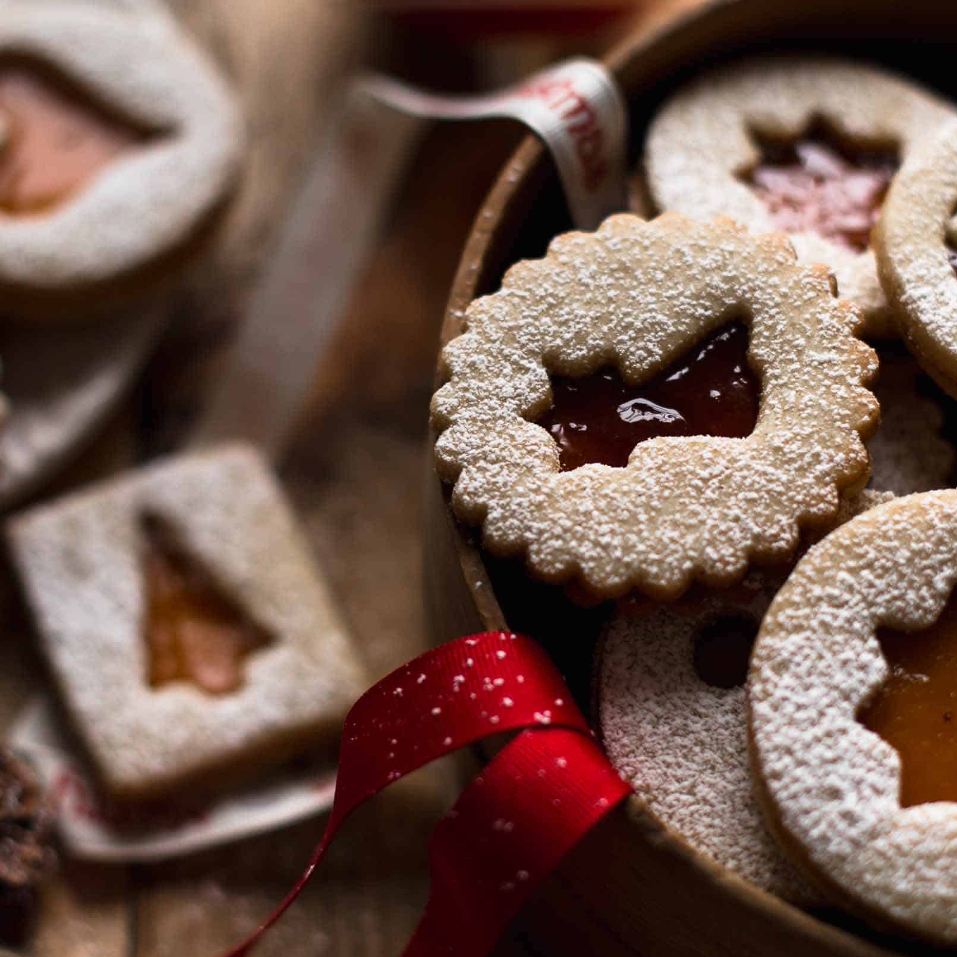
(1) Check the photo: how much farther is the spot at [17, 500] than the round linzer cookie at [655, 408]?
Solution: 3.5 inches
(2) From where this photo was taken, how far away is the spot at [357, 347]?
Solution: 18.4 inches
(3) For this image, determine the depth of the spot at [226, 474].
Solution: 17.2 inches
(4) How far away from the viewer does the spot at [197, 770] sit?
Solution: 16.0 inches
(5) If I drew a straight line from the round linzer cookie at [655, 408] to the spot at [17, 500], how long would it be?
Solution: 5.6 inches
